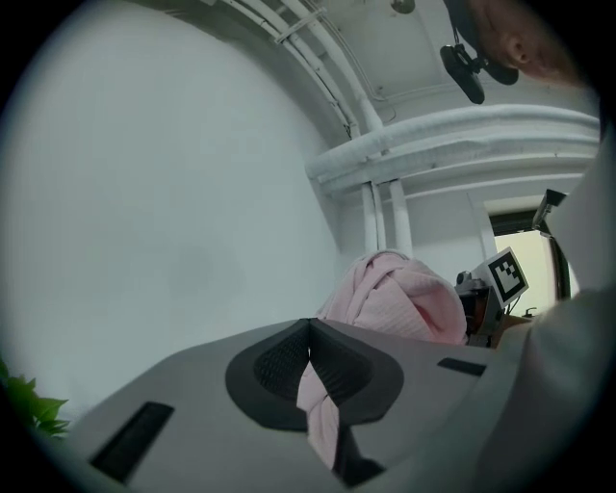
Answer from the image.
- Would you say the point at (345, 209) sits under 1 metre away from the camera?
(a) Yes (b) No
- b
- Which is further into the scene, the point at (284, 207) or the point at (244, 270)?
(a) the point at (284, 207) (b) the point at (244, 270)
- a
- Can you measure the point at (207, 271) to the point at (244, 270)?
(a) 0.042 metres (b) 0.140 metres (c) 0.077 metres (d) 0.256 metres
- b
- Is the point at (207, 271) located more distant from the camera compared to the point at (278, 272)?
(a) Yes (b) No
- b
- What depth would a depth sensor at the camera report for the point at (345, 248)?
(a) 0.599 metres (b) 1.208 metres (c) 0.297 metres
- b
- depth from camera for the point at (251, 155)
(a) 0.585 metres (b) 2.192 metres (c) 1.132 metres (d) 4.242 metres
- a
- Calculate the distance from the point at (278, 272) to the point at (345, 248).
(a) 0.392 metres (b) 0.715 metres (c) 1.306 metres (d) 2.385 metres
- b
